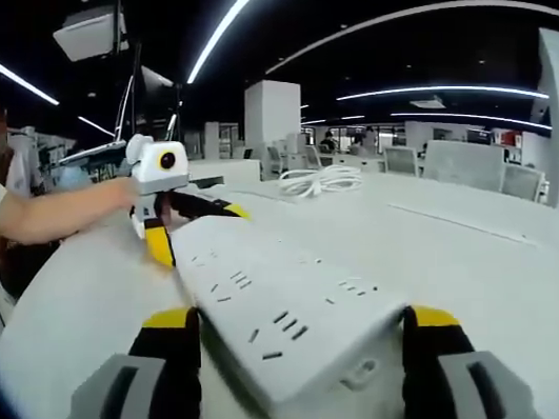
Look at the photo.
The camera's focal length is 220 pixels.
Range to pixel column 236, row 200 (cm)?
45.6cm
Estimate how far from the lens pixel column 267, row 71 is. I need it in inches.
161.0in
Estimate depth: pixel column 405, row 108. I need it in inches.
161.0in
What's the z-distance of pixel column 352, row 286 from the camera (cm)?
11.4cm
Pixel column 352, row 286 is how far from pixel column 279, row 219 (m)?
0.218m
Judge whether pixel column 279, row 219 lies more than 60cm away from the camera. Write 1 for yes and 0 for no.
0
